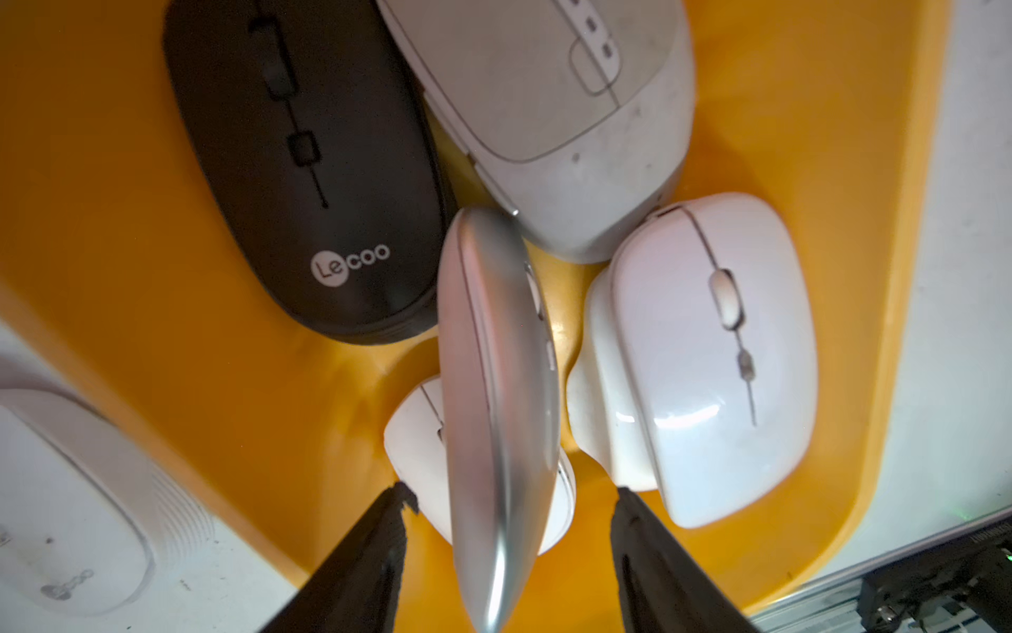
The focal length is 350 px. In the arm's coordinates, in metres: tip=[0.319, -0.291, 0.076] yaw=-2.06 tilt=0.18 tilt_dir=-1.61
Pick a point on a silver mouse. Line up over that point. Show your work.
Silver mouse: at (492, 382)
Going straight down, the gripper lands at: (507, 511)
Error right in the image ≈ -0.003 m
Error up in the image ≈ 0.038 m
Image right, in the arm's axes = (cos(yaw), sin(yaw)) = (cos(-2.06), sin(-2.06)) = (-0.470, -0.883)
Image up, in the arm's axes = (-sin(yaw), cos(yaw)) = (0.883, -0.470)
Move = error right * image right + error up * image up = -0.003 * (-0.470, -0.883) + 0.038 * (0.883, -0.470) = (0.035, -0.015) m
Goal = tip + move = (0.319, -0.291) + (0.035, -0.015) = (0.354, -0.306) m
Distance to move = sqrt(0.035^2 + (-0.015)^2) = 0.038 m
Already lined up (within 0.02 m)? 0.038 >= 0.02, so no
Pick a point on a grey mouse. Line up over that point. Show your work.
Grey mouse: at (547, 83)
Going straight down, the gripper lands at: (507, 511)
Error right in the image ≈ 0.013 m
Error up in the image ≈ 0.097 m
Image right, in the arm's axes = (cos(yaw), sin(yaw)) = (cos(-2.06), sin(-2.06)) = (-0.470, -0.883)
Image up, in the arm's axes = (-sin(yaw), cos(yaw)) = (0.883, -0.470)
Move = error right * image right + error up * image up = 0.013 * (-0.470, -0.883) + 0.097 * (0.883, -0.470) = (0.080, -0.057) m
Goal = tip + move = (0.319, -0.291) + (0.080, -0.057) = (0.399, -0.348) m
Distance to move = sqrt(0.080^2 + (-0.057)^2) = 0.098 m
Already lined up (within 0.02 m)? 0.098 >= 0.02, so no
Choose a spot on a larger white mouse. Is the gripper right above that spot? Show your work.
Larger white mouse: at (707, 357)
Going straight down, the gripper lands at: (507, 511)
Error right in the image ≈ 0.059 m
Error up in the image ≈ 0.034 m
Image right, in the arm's axes = (cos(yaw), sin(yaw)) = (cos(-2.06), sin(-2.06)) = (-0.470, -0.883)
Image up, in the arm's axes = (-sin(yaw), cos(yaw)) = (0.883, -0.470)
Move = error right * image right + error up * image up = 0.059 * (-0.470, -0.883) + 0.034 * (0.883, -0.470) = (0.002, -0.068) m
Goal = tip + move = (0.319, -0.291) + (0.002, -0.068) = (0.321, -0.359) m
Distance to move = sqrt(0.002^2 + (-0.068)^2) = 0.068 m
Lined up (within 0.02 m)? 0.068 >= 0.02, so no
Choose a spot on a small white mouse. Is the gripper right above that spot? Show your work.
Small white mouse: at (414, 437)
Going straight down, the gripper lands at: (507, 511)
Error right in the image ≈ -0.028 m
Error up in the image ≈ -0.008 m (as if seen from straight overhead; perspective puts the point's pixel above the landing spot)
Image right, in the arm's axes = (cos(yaw), sin(yaw)) = (cos(-2.06), sin(-2.06)) = (-0.470, -0.883)
Image up, in the arm's axes = (-sin(yaw), cos(yaw)) = (0.883, -0.470)
Move = error right * image right + error up * image up = -0.028 * (-0.470, -0.883) + (-0.008) * (0.883, -0.470) = (0.006, 0.028) m
Goal = tip + move = (0.319, -0.291) + (0.006, 0.028) = (0.325, -0.263) m
Distance to move = sqrt(0.006^2 + 0.028^2) = 0.029 m
Lined up (within 0.02 m)? 0.029 >= 0.02, so no
